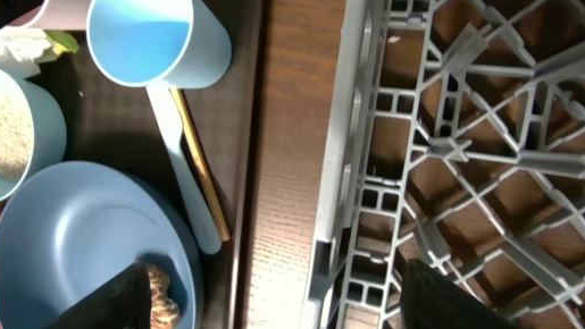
Find the depth of the spot at pixel (499, 35). Answer in cm. Answer in JSON.
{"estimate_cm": 23.7}
Checking: how far is the spot at pixel (381, 211) from my camera right now? Answer in cm. Answer in JSON.
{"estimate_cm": 25.8}
For this image, determine the depth of the spot at pixel (317, 306). Answer in cm. Answer in JSON.
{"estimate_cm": 18.5}
